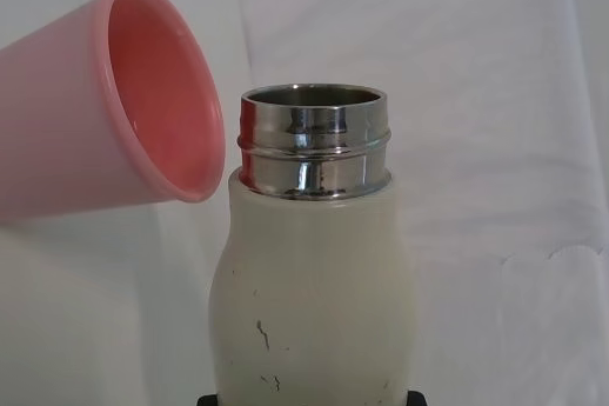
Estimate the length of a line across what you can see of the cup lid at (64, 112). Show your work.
Physical size ~ 5.5 cm
Opposite edges: (55, 21), (75, 211)
Size in the image = sqrt((75 - 55)**2 + (211 - 21)**2) = 191 px
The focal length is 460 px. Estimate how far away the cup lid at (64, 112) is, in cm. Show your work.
Distance from the camera = focal length * physical size / size in the image = 460 * 5.5 / 191 = 13.2 cm
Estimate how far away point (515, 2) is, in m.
0.401
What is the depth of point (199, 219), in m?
0.327
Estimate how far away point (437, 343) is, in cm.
43.7
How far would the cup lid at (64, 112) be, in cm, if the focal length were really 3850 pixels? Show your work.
Distance from the camera = focal length * physical size / size in the image = 3850 * 5.5 / 191 = 110.9 cm
